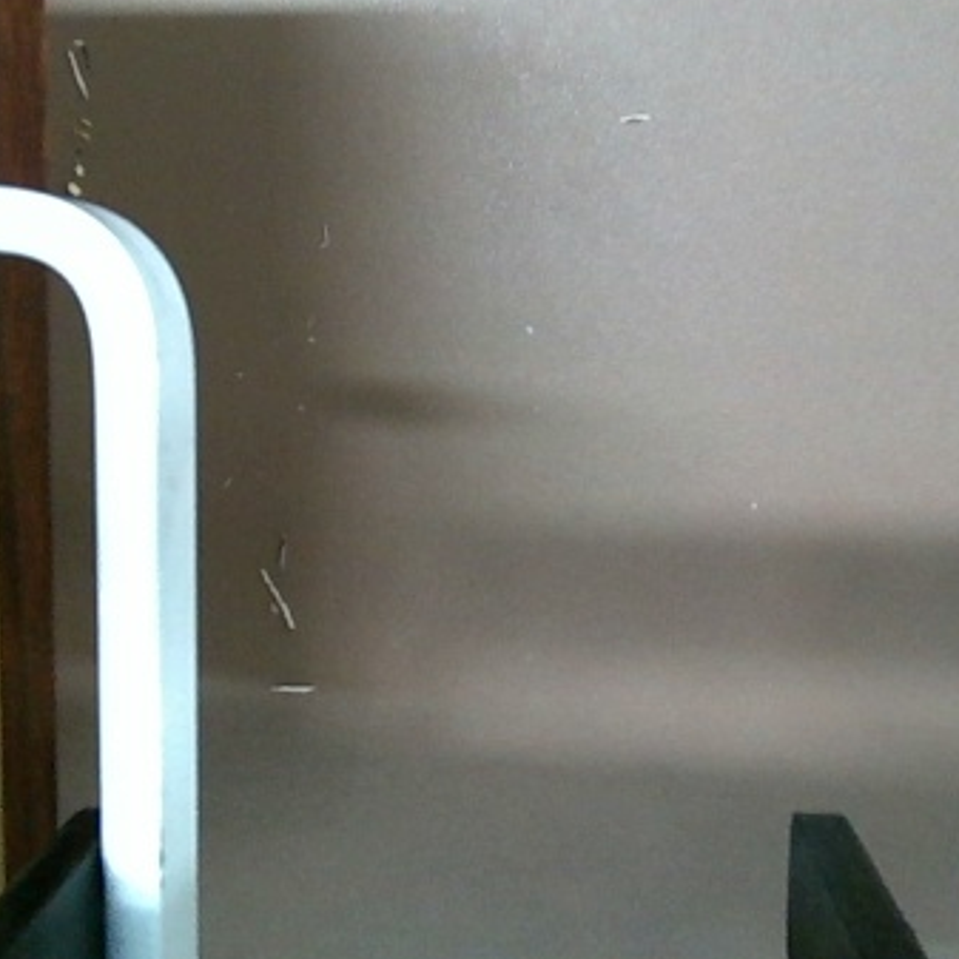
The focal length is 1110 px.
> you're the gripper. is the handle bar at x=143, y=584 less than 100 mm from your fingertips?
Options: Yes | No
Yes
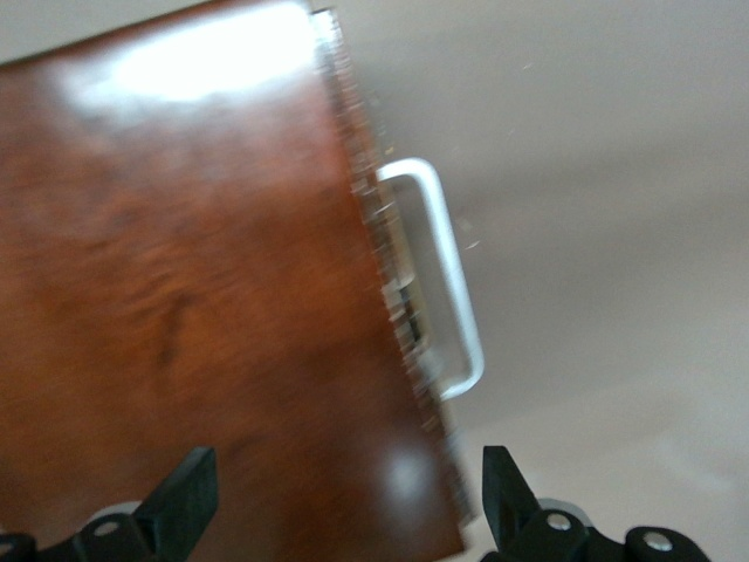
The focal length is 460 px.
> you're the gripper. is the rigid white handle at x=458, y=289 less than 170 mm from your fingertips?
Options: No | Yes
No
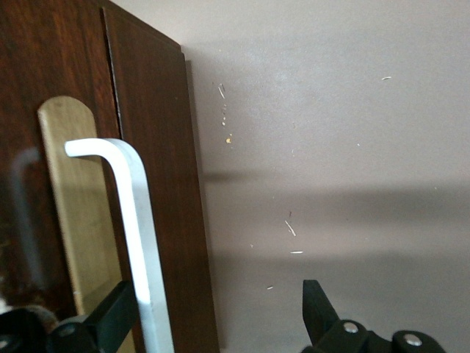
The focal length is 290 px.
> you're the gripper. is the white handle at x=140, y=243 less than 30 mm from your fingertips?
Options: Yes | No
No
